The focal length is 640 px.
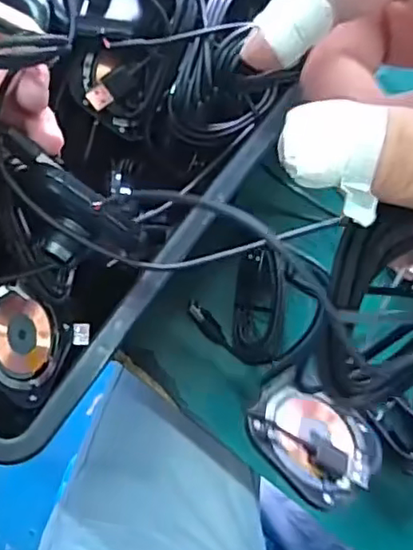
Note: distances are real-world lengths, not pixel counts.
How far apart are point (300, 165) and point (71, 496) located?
1.545ft

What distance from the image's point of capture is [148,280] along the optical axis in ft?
1.098

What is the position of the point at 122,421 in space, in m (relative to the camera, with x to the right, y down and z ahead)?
(-0.075, 0.128, 0.560)

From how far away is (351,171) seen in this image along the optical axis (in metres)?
0.141

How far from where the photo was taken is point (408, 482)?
41.6cm

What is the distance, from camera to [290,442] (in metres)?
0.314

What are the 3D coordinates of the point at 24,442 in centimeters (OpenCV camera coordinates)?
(-9.1, 8.3, 31.1)

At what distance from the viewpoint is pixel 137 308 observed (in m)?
0.334

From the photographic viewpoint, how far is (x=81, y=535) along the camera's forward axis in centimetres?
50.7

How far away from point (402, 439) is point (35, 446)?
0.754 feet

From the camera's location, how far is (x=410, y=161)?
13.8cm

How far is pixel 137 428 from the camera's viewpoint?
54.8cm

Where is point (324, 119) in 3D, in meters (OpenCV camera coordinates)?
(0.025, -0.034, 0.140)

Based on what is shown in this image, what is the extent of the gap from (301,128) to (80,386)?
21.8 cm

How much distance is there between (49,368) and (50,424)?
2.8 cm

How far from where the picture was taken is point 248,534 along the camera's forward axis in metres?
0.571
